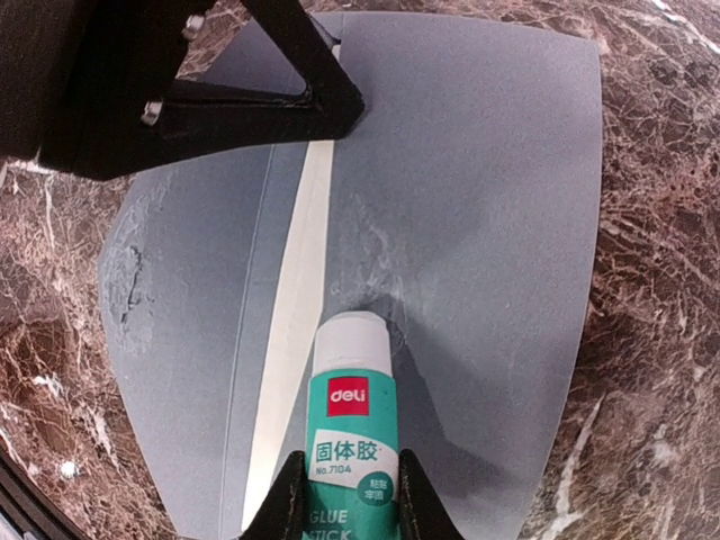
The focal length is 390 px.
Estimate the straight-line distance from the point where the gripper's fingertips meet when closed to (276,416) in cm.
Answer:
3.9

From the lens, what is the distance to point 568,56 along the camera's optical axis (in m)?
0.11

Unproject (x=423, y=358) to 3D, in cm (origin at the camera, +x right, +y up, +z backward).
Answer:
(2.2, -2.7, -11.3)

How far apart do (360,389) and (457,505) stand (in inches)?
2.53

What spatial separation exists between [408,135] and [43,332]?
0.20 meters

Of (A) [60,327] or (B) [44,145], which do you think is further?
(A) [60,327]

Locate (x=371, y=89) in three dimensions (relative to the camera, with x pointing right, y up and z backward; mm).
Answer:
(8, 61, -121)

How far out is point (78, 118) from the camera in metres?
0.06

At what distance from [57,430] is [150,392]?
0.08 metres

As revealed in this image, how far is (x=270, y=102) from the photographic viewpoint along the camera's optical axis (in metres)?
0.10

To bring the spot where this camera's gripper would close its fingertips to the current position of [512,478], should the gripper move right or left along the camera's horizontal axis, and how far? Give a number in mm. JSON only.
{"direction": "right", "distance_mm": 53}

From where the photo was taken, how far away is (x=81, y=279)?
0.486 ft

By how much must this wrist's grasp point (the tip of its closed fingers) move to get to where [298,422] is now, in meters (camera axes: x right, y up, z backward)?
(-0.017, 0.001, -0.028)

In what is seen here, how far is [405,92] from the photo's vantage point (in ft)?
0.39

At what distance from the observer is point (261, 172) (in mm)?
128

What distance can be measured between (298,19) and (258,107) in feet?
0.09

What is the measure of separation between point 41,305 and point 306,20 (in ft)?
0.61

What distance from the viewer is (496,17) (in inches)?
4.43

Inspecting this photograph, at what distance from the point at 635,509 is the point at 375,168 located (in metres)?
0.15

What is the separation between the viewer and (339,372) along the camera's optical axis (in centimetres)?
9.0

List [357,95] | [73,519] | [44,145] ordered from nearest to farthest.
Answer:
[44,145] < [357,95] < [73,519]

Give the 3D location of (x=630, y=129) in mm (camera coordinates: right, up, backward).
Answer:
(96, 48, -102)

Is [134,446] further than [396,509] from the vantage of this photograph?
Yes

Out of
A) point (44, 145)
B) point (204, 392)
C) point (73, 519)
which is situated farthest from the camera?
point (73, 519)

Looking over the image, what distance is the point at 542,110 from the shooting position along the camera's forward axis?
0.11 meters

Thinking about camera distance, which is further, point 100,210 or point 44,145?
point 100,210

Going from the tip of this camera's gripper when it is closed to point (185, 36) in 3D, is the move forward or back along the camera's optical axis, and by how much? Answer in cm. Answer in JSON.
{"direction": "back", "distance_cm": 3.2}
